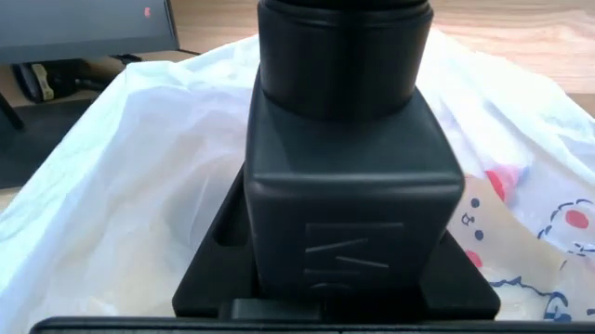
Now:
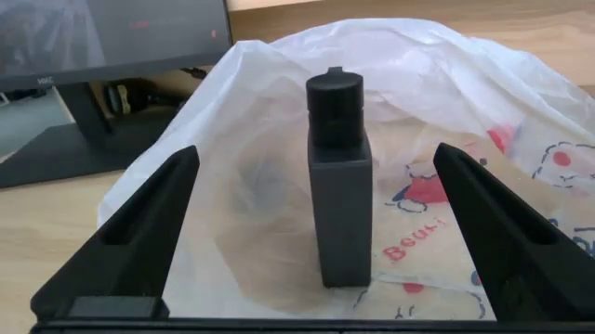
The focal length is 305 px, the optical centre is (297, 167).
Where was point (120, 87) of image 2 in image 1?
[36, 67]
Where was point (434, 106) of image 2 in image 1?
hidden
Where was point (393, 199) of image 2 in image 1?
hidden
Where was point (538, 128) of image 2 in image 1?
[551, 177]
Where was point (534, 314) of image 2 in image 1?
on the gripper
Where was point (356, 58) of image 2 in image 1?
hidden
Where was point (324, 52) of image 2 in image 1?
hidden
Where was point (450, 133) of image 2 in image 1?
hidden
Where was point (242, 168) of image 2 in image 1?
[163, 226]
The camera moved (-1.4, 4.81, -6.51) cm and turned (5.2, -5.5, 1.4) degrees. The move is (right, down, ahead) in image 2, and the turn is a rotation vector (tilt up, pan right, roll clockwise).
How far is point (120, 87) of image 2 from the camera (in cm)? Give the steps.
Same point in image 1: (36, 67)
Lens distortion: small
Corrected for the turn = (36, 67) rotated by (-5.2, 5.5, -1.4) degrees = (86, 108)
Shift in x = 86 - 120 = -34 px
Pixels from centre = 86 - 297 = -211 px
Depth = (focal length · move right - pixels from centre · move ahead) / shift = (305 · (-1.4) - (-211) · (-6.51)) / (-34) = (-427 - 1373.61) / (-34) = -1800.61 / (-34) = 53.0 cm
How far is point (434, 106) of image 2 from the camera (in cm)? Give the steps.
Same point in image 1: hidden, so can't triangulate
Estimated depth ≈ 26.0 cm
